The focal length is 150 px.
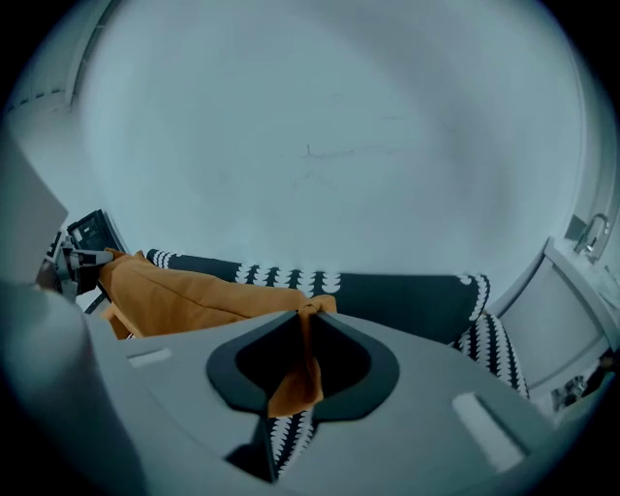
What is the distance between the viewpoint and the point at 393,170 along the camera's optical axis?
0.246 metres

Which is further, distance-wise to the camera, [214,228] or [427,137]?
[214,228]

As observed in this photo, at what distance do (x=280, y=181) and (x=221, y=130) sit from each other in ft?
0.643

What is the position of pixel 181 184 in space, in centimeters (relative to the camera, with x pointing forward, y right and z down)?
(35.1, -40.3, -19.2)

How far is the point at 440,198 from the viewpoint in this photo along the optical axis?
0.812 ft

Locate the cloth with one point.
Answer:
(300, 373)

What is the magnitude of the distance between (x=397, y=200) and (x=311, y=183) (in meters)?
0.185

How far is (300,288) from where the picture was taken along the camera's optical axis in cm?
37.1

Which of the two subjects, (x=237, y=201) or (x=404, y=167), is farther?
(x=237, y=201)

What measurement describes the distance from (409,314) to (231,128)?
2.033 feet

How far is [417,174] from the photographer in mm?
239

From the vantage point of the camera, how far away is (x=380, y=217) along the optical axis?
0.302 meters

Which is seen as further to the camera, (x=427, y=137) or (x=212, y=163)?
(x=212, y=163)

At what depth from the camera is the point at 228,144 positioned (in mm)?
274

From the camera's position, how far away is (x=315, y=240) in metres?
0.365

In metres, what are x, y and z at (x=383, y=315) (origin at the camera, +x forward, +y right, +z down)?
(0.318, 0.178, 0.171)

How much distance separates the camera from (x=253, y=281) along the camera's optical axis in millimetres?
403

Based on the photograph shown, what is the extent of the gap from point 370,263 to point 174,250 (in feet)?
2.629
